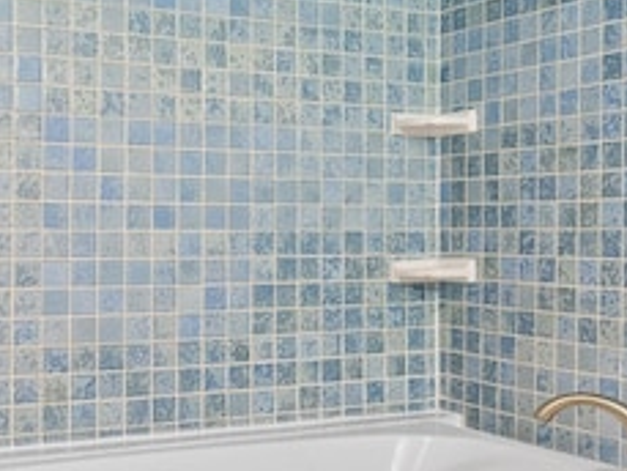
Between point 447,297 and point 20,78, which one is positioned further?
point 447,297

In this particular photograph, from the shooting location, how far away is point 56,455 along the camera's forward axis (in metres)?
2.47

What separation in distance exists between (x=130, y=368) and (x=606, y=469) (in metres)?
1.13

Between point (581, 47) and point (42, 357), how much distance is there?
150 centimetres

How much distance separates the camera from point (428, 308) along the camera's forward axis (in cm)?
315

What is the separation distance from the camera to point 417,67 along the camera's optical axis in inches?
124

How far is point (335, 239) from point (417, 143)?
15.3 inches

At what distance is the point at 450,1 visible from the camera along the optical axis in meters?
3.13

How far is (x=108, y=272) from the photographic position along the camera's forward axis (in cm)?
264

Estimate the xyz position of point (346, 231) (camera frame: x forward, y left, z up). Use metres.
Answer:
(3.01, -0.09, 0.01)

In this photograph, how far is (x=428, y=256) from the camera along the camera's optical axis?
10.4ft

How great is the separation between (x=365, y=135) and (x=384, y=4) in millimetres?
372

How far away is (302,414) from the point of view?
2.93 meters

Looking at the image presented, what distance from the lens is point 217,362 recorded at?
2791mm

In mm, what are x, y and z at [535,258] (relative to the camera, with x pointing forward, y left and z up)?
(2847, -565, -60)

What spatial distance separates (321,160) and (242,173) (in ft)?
0.81

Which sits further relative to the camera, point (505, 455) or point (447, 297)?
point (447, 297)

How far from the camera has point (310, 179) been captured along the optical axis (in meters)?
2.94

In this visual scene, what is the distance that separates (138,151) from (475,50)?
100 cm

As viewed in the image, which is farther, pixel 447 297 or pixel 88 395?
pixel 447 297

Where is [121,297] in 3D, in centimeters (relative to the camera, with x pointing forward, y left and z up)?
(266, 47, -15)
